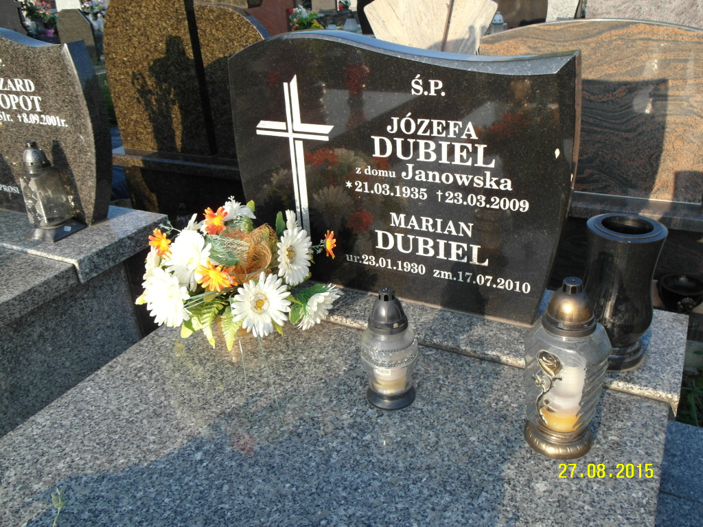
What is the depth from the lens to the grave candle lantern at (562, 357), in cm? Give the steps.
Edge pixels: (569, 277), (567, 459)
True span across the view ≈ 29.2 cm
Span in the image = √((569 - 567)² + (459 - 277)²) = 182 px
Focal length ≈ 610 px
Distance from the camera = focal length × true span / span in the image = 610 × 29.2 / 182 = 97.9 cm
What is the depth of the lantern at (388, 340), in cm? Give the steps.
Edge pixels: (388, 286), (388, 409)
True span across the view ≈ 22.6 cm
Span in the image = 409 - 286 = 123 px
Distance from the camera = focal length × true span / span in the image = 610 × 22.6 / 123 = 112.1 cm
